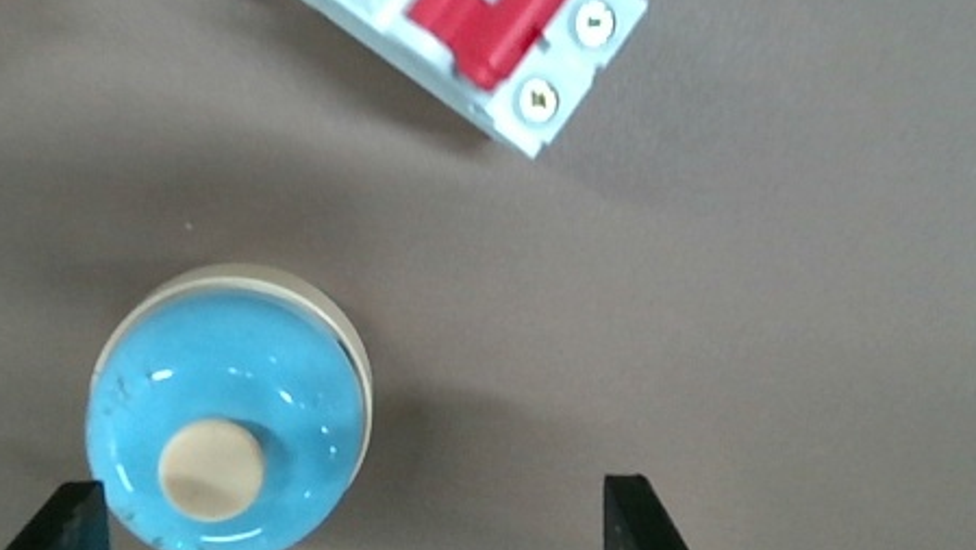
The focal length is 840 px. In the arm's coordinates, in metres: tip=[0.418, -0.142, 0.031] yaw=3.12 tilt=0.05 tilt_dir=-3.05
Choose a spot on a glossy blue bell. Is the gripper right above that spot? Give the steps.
Glossy blue bell: pixel (227, 414)
Going straight down, the gripper lands at: (356, 467)
Offset right in the image ≈ -0.024 m
Offset up in the image ≈ 0.015 m
Image right, in the arm's axes = (cos(yaw), sin(yaw)) = (cos(3.12), sin(3.12)) = (-1.000, 0.022)
Image up, in the arm's axes = (-sin(yaw), cos(yaw)) = (-0.022, -1.000)
Move = offset right * image right + offset up * image up = -0.024 * (-1.000, 0.022) + 0.015 * (-0.022, -1.000) = (0.024, -0.016) m
Goal = tip + move = (0.418, -0.142) + (0.024, -0.016) = (0.442, -0.158) m
Distance to move = sqrt(0.024^2 + (-0.016)^2) = 0.029 m
Lined up (within 0.02 m)? 0.029 >= 0.02, so no
